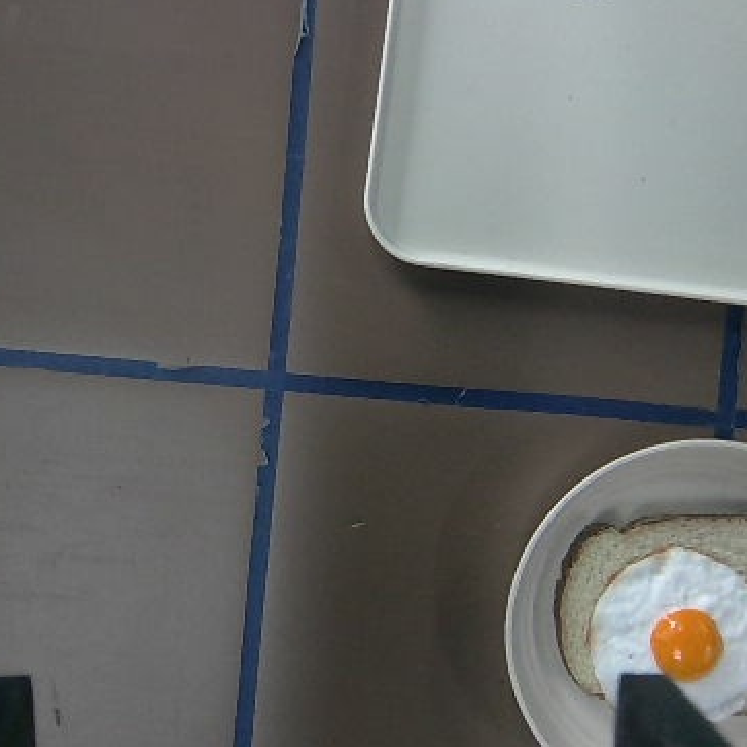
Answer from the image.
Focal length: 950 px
* **end effector to the plate at column 692, row 476 axial:** 34 centimeters
* **the fried egg L/R:** right
* **the fried egg distance along gripper axis:** 31 centimeters
